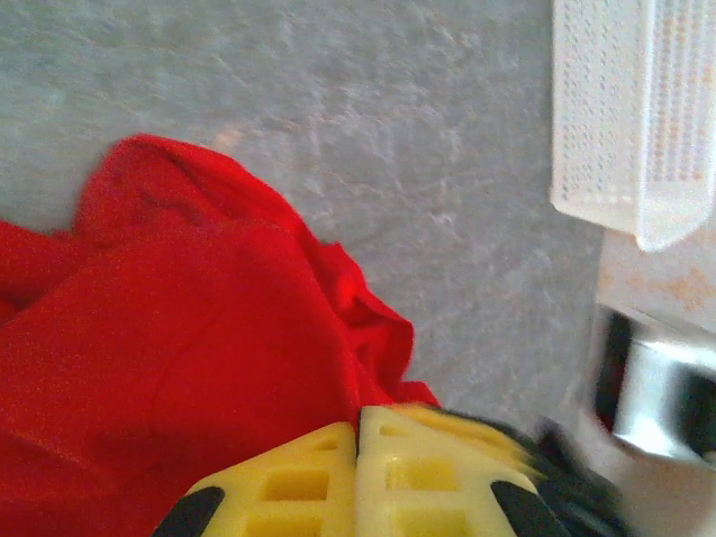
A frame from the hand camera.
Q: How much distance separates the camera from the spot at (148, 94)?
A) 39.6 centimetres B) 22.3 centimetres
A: B) 22.3 centimetres
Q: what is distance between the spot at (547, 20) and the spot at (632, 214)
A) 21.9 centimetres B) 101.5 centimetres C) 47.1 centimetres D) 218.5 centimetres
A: A) 21.9 centimetres
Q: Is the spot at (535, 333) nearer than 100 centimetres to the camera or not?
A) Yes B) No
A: A) Yes
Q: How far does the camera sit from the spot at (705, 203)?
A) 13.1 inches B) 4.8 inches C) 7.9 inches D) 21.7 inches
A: D) 21.7 inches
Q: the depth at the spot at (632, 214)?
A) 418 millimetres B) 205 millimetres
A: A) 418 millimetres
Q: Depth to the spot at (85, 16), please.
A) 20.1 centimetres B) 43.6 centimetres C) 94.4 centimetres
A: A) 20.1 centimetres
